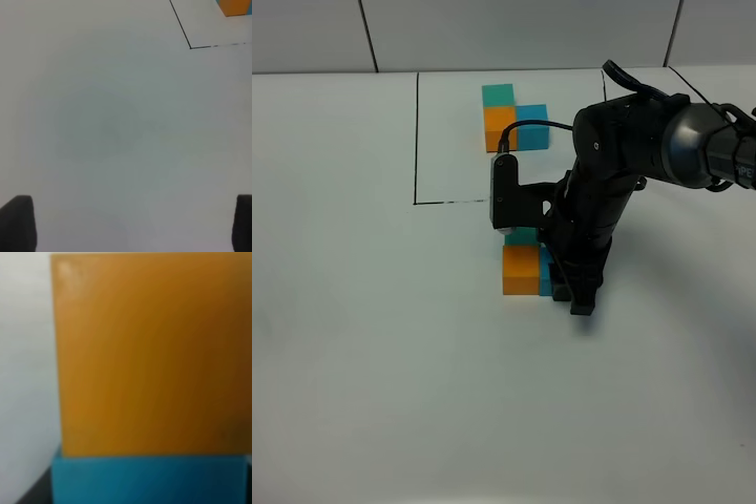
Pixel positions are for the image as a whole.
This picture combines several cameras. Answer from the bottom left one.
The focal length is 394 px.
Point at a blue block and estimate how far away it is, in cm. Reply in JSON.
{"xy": [147, 486], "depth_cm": 9.3}
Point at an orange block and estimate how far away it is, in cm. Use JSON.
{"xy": [160, 353], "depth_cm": 8.6}
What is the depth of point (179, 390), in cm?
8.8
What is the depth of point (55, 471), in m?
0.092
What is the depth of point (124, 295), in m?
0.083
